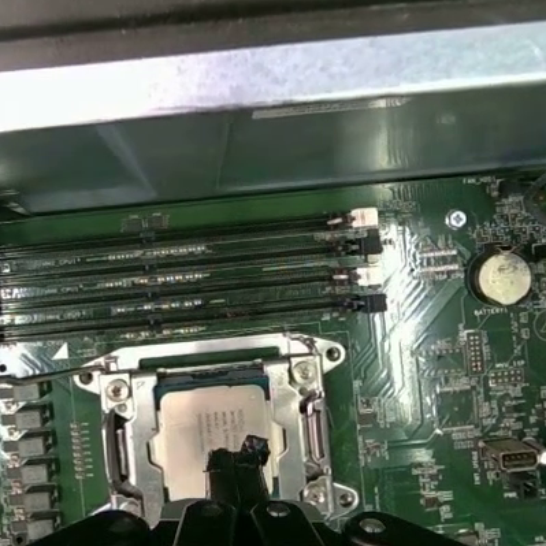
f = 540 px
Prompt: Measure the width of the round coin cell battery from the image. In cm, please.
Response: 2.3

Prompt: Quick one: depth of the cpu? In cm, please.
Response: 20.0

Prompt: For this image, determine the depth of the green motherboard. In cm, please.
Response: 20.9

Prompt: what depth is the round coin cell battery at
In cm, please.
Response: 20.3

